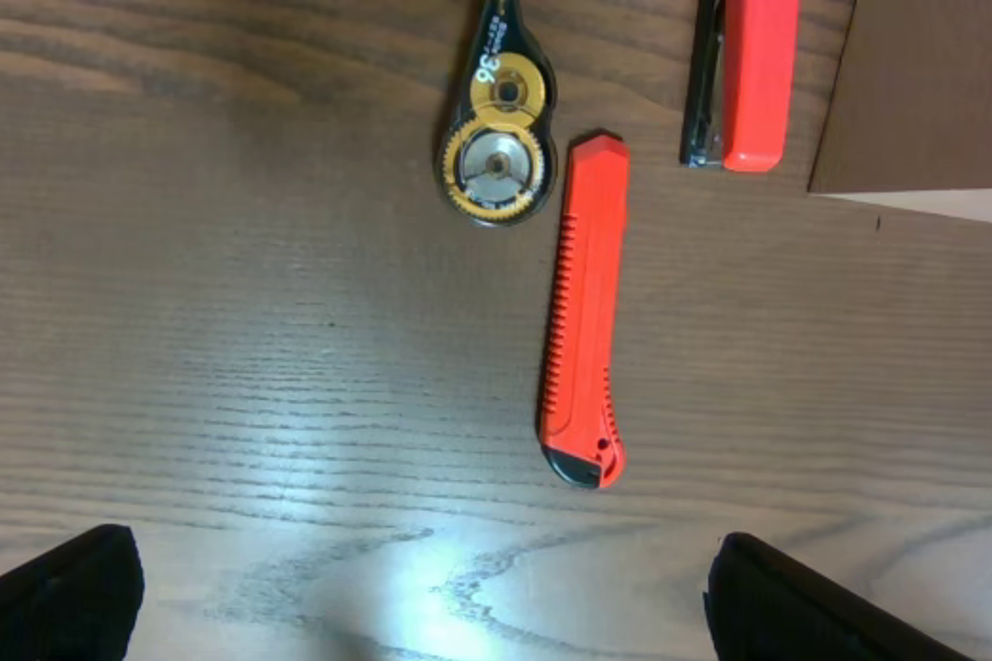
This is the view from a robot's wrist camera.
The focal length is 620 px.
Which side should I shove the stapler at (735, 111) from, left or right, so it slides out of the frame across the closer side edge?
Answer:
left
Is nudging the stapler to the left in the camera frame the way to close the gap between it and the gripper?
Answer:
yes
